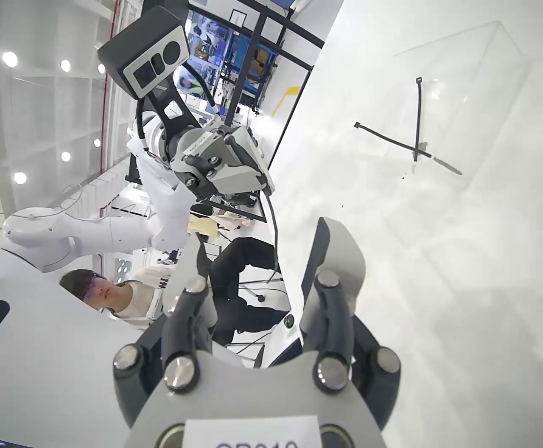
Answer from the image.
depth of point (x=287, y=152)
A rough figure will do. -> Roughly 47 centimeters
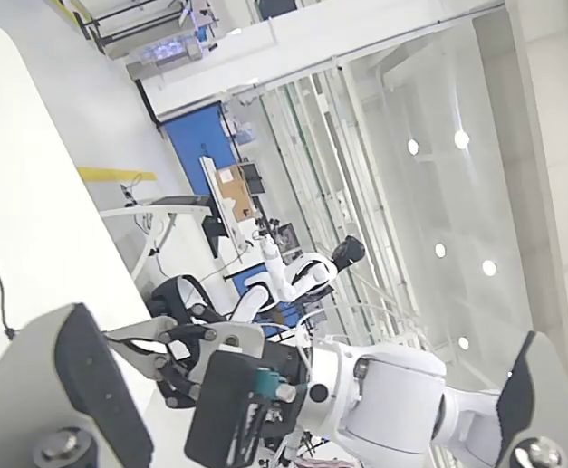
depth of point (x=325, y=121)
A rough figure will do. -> Roughly 636 centimeters
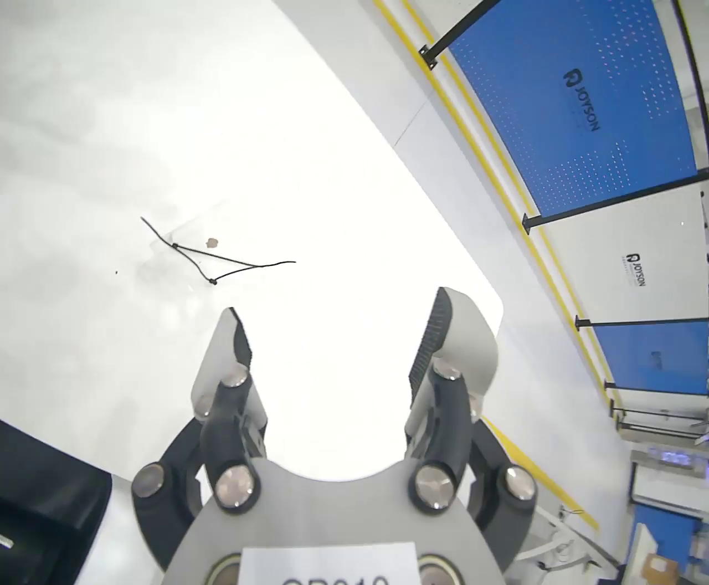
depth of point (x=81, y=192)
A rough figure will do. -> Roughly 24 centimeters
